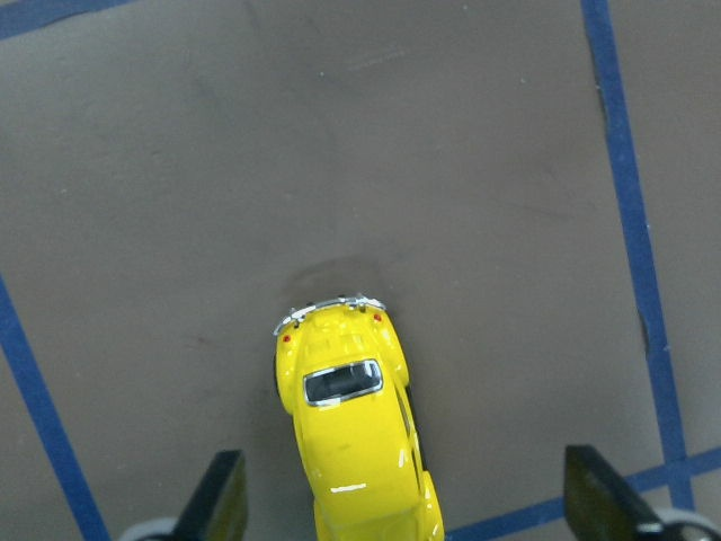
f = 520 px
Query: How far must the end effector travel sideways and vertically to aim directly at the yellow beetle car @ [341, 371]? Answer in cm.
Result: Left by 1.9cm and up by 2.3cm
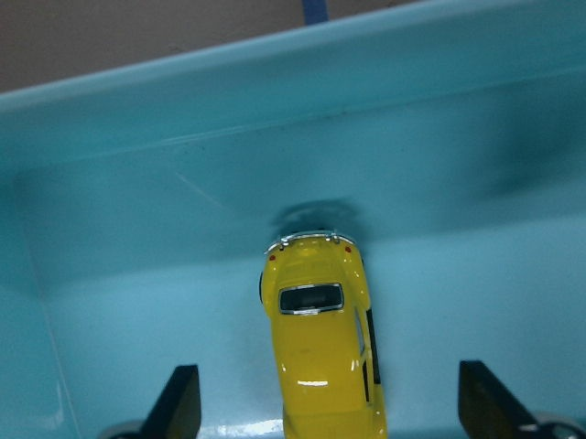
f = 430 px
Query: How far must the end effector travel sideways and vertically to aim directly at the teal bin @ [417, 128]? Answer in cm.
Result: Right by 4.0cm and up by 9.4cm
